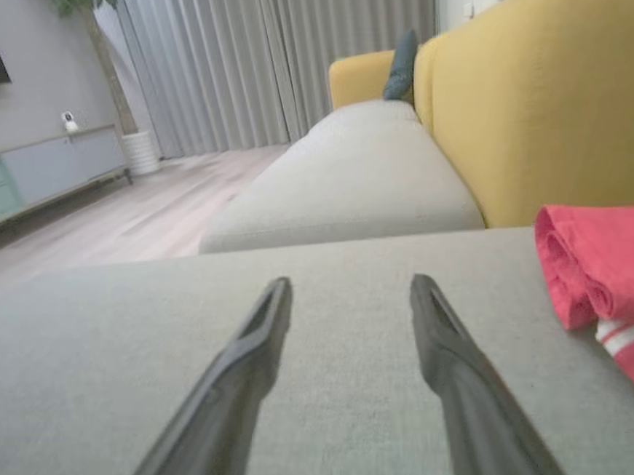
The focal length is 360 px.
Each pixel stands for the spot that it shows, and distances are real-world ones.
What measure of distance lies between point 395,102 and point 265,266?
7.139ft

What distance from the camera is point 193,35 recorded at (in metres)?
3.66

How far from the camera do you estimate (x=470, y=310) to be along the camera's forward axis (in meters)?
0.28

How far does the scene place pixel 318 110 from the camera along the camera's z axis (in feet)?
12.51

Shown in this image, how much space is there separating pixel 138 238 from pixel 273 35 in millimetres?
2619

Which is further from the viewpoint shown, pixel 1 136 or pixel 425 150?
pixel 1 136

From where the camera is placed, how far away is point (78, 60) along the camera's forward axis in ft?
10.14

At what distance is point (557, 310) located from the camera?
9.95 inches

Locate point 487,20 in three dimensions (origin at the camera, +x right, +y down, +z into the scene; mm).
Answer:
(335, -428, 697)

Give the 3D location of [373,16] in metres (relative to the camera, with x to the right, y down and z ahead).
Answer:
(0.524, -2.053, 3.390)

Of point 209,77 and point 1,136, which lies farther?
point 209,77

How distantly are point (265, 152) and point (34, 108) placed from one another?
1.75 metres

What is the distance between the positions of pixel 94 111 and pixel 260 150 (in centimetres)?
144.0

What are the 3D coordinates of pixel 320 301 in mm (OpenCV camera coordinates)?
(4, 60, 334)

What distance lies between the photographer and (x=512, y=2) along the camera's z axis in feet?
1.92

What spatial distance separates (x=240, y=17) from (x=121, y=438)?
4.02m

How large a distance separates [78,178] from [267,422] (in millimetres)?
3045

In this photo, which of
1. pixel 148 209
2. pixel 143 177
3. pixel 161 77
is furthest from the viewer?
pixel 161 77

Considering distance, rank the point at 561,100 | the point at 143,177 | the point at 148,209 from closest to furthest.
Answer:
the point at 561,100, the point at 148,209, the point at 143,177

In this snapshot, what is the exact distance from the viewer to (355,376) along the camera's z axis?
24.3 cm

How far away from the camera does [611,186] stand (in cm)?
48.4

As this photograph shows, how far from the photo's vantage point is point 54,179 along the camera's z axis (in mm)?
2497

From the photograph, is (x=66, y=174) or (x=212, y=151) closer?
(x=66, y=174)
